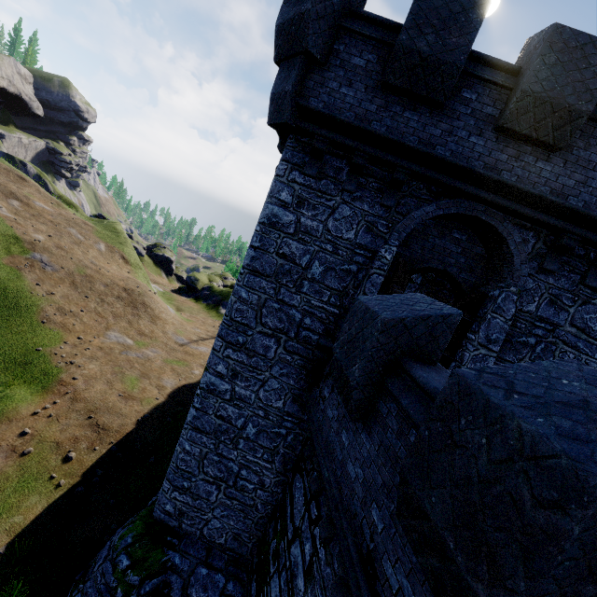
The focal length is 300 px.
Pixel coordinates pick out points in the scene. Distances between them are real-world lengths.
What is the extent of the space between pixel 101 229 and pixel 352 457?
4044 cm

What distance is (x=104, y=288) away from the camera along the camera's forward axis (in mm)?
25844

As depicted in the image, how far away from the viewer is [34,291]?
2131 centimetres

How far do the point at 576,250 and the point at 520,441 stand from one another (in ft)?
23.5

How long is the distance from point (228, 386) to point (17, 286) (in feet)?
71.1

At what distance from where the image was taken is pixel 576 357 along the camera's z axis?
7.26 metres

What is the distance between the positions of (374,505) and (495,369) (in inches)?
102

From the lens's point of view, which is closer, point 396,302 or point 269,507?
point 396,302

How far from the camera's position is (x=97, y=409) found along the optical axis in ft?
50.1

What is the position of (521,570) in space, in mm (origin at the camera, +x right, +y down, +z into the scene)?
(1381, 1681, 1846)

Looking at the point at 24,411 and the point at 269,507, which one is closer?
the point at 269,507

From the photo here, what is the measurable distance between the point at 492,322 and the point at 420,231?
2.97 meters

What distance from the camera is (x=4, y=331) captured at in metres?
18.0

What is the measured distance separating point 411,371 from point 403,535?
194cm

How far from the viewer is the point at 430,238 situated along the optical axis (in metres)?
8.33

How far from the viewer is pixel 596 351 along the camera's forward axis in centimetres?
719

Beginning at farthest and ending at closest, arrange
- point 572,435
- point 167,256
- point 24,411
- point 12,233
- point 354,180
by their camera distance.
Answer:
point 167,256 → point 12,233 → point 24,411 → point 354,180 → point 572,435

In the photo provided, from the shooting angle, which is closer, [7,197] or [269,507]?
[269,507]

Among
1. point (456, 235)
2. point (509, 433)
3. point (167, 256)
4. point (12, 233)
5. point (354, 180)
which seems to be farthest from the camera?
point (167, 256)

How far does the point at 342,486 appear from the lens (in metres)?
4.93

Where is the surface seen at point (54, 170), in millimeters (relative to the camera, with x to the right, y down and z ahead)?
(-61391, -32280, 75125)

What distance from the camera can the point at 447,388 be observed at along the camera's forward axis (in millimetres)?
2891

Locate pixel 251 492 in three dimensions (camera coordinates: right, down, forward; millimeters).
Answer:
(-1393, 5724, 8828)
